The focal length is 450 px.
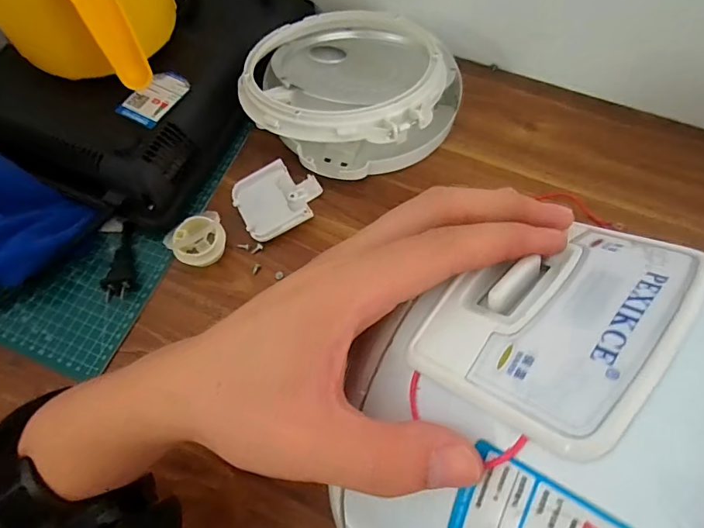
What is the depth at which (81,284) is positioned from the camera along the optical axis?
409mm

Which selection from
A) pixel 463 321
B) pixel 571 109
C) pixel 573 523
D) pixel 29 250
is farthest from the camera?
pixel 571 109

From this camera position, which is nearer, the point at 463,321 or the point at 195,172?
the point at 463,321

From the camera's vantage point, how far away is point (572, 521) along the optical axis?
0.406 ft

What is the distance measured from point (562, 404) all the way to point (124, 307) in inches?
14.64

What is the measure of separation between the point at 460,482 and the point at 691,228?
1.428 feet

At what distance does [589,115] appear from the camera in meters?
0.49

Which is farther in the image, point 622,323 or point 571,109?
point 571,109

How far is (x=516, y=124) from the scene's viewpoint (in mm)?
479

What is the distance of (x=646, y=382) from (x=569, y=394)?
2.0 cm

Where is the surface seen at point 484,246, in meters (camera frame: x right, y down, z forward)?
(0.048, -0.007, 0.164)

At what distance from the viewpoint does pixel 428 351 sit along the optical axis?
164 millimetres

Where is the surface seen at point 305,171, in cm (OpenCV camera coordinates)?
(-4.7, -9.3, 45.1)

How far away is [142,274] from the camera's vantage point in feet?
1.35

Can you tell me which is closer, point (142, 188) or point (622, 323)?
point (622, 323)

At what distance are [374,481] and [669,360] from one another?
0.09m

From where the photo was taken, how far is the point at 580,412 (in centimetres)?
13.0

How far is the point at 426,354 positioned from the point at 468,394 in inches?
0.81

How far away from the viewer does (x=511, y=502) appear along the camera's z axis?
0.14m

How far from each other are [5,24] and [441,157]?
1.354ft

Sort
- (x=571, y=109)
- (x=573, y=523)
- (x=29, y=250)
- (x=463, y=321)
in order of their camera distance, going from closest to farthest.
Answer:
(x=573, y=523) < (x=463, y=321) < (x=29, y=250) < (x=571, y=109)

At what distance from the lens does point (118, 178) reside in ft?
1.34

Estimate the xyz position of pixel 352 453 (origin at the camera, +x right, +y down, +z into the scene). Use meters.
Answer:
(0.000, 0.059, 0.140)
